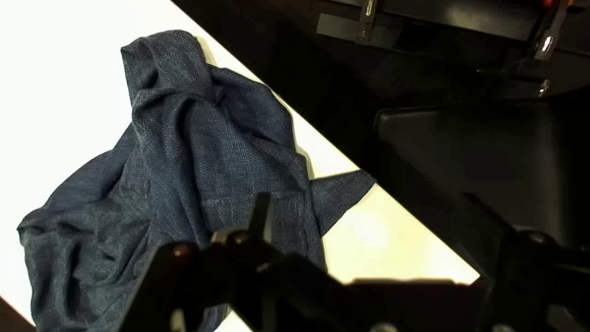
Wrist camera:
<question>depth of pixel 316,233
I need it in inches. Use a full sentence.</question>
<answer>The distance from the camera to pixel 316,233 is 23.4 in.</answer>
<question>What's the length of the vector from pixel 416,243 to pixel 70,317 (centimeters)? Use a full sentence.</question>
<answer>Between pixel 416,243 and pixel 70,317, the distance is 71.2 cm.</answer>
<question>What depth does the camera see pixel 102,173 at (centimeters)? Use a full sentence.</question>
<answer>Measured from the camera, pixel 102,173 is 61.2 cm away.</answer>
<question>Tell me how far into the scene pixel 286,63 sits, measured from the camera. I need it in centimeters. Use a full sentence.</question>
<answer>Pixel 286,63 sits 139.4 cm from the camera.</answer>
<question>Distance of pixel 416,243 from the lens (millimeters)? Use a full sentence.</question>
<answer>The range from the camera to pixel 416,243 is 588 mm.</answer>
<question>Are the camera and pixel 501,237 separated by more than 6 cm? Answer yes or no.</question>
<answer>Yes.</answer>
